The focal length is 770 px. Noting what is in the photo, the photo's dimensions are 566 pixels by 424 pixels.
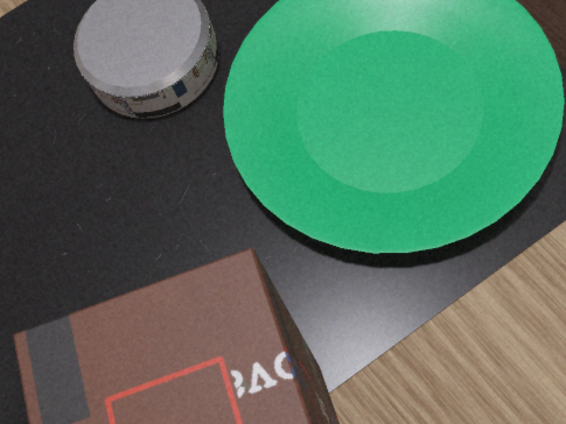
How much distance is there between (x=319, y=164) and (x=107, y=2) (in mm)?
166

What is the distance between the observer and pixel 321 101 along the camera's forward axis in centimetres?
46.1

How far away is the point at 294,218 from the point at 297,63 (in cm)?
10.6

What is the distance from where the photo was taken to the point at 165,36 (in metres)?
0.46

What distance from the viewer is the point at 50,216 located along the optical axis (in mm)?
464

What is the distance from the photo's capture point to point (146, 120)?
0.48 m

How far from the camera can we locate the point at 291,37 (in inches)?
18.52

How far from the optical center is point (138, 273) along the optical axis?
441 millimetres

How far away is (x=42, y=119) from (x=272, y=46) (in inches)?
6.07

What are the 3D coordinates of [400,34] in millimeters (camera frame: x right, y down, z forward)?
(72, -109, 470)

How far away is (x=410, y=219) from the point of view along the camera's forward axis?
1.364ft

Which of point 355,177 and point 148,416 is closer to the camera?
point 148,416

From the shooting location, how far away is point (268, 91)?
460 mm

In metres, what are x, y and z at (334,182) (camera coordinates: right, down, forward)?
(0.029, -0.017, 0.439)

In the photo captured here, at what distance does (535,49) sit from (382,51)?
0.09 metres

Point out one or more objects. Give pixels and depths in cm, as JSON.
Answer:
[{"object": "can", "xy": [147, 48], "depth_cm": 45.6}, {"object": "plate", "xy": [393, 106], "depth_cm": 45.2}]
